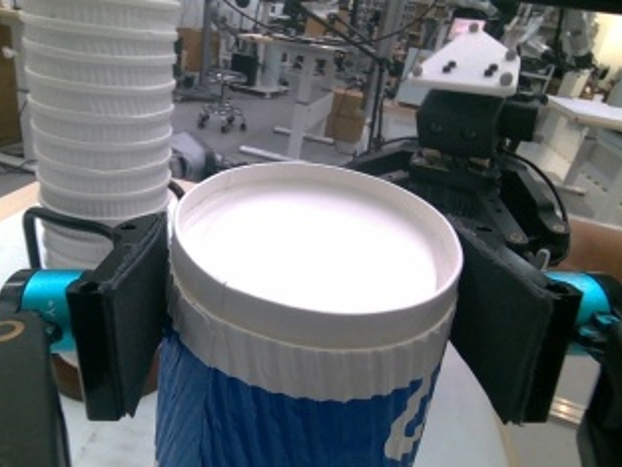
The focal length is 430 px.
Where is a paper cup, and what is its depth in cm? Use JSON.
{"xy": [315, 254], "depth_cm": 9.1}
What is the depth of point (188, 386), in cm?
8.6
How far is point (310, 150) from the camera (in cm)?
316.4
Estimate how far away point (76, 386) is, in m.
0.283
